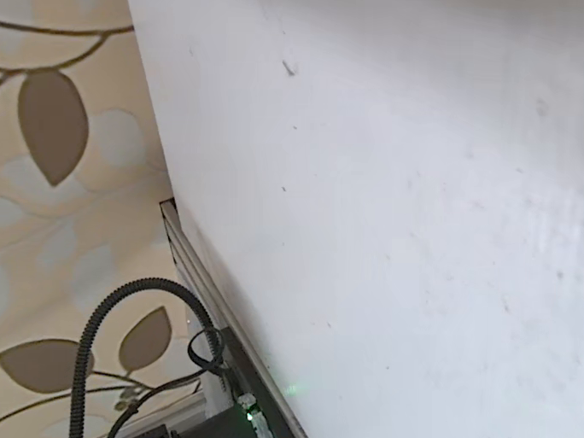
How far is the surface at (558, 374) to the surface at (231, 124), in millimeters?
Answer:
About 251 mm.
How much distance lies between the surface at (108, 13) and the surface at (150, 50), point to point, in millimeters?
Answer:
Roughly 142 mm in a straight line.
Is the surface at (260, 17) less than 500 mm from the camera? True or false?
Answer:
true
